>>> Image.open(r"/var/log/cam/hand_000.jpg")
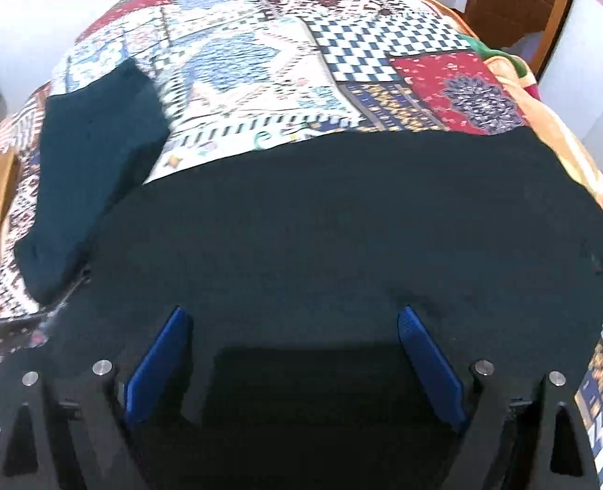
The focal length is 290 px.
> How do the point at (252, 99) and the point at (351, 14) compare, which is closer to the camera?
The point at (252, 99).
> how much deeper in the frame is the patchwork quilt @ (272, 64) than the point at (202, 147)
2.7 inches.
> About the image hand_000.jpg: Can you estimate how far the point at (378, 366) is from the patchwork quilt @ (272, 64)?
11.2 inches.
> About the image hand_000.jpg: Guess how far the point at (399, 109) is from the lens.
9.6 inches.
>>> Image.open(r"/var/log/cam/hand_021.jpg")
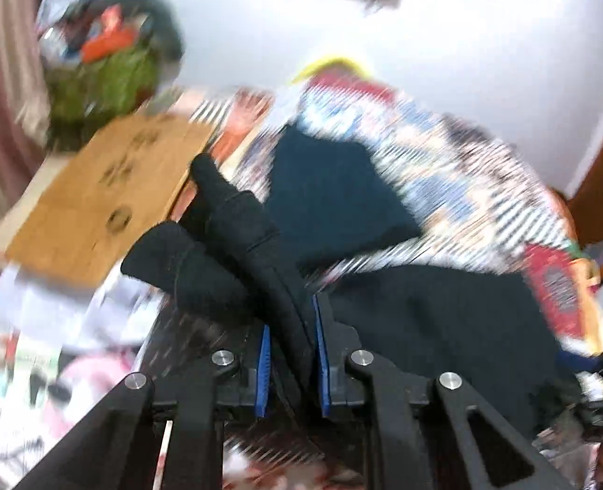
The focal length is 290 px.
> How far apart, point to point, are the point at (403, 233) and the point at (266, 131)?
16.0 inches.
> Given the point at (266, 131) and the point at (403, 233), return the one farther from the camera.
The point at (266, 131).
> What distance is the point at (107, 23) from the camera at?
30.0 inches.
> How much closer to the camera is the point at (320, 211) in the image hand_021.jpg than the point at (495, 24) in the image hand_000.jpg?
30.9 inches.
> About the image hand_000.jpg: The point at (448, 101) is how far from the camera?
10.8 inches.
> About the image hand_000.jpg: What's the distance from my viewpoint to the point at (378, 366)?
4.0 inches.
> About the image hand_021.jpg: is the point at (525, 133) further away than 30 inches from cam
Yep.
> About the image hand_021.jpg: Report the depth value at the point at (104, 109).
40.1 inches.
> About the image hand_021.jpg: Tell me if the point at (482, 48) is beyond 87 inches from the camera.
Nope.
